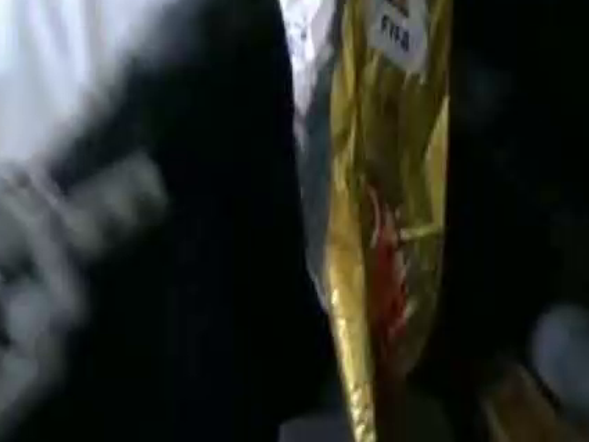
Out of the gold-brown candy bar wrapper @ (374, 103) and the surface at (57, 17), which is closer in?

the gold-brown candy bar wrapper @ (374, 103)

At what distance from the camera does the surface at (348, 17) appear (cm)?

10.7 centimetres

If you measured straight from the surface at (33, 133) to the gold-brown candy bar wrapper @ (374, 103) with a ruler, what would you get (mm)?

410 millimetres

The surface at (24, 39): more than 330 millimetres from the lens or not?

yes

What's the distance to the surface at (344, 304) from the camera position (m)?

0.102 metres

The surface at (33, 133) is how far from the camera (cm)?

47.3 centimetres

